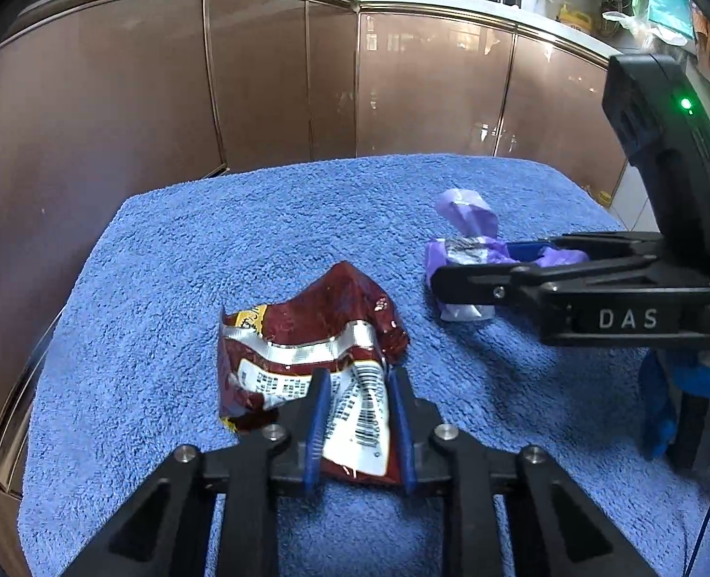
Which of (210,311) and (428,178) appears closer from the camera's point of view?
(210,311)

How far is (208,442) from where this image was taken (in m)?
0.109

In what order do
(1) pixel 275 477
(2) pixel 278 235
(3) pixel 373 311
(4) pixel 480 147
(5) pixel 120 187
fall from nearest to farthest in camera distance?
(1) pixel 275 477 < (3) pixel 373 311 < (2) pixel 278 235 < (5) pixel 120 187 < (4) pixel 480 147

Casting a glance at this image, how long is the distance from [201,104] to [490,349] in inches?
17.40

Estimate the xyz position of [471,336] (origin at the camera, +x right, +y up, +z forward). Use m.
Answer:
(0.062, -0.026, 0.149)

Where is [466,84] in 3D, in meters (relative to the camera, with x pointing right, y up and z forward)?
(0.313, 0.584, 0.654)

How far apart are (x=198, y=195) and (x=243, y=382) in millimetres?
230

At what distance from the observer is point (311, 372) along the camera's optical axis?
0.359ft

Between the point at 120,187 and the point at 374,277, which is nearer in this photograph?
the point at 374,277

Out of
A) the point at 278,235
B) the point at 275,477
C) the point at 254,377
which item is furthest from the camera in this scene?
the point at 278,235

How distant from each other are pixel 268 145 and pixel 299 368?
1.694 ft

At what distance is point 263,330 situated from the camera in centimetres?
11.7

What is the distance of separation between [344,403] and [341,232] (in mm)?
137

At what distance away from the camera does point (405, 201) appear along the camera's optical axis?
0.240 m

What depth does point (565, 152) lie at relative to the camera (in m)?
0.660

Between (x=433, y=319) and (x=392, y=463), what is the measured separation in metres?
0.088

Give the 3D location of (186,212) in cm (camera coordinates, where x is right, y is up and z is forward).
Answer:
(-15.6, 7.2, 23.7)

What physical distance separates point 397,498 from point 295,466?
58 mm

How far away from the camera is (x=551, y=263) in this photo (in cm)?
13.4

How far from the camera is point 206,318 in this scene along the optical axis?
157mm

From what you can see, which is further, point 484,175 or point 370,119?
point 370,119

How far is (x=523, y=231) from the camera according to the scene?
0.719ft

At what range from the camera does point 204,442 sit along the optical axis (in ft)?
0.357
